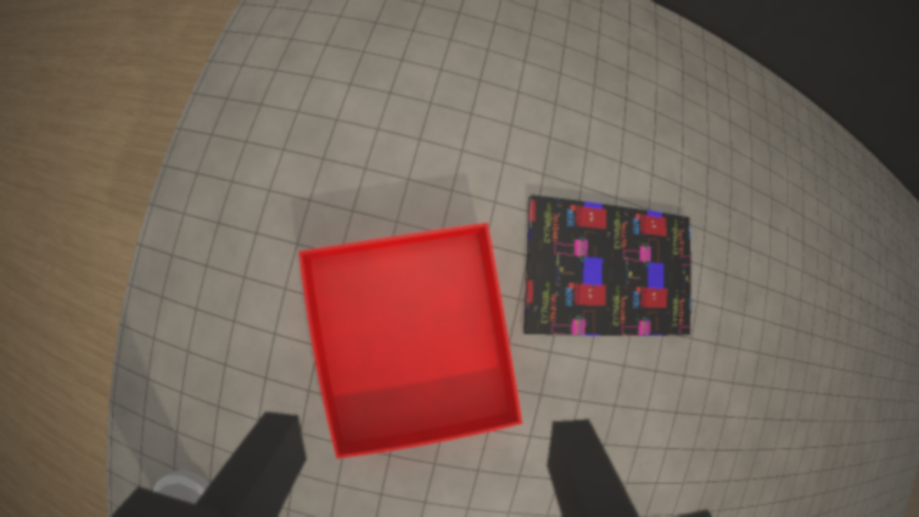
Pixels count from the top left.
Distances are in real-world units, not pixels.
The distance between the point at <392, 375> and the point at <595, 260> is 10 inches.
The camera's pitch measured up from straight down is 11°.
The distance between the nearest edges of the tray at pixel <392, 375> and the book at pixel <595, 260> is 1 inch.
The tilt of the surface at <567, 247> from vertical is 90°.
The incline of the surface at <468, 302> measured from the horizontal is 0°.
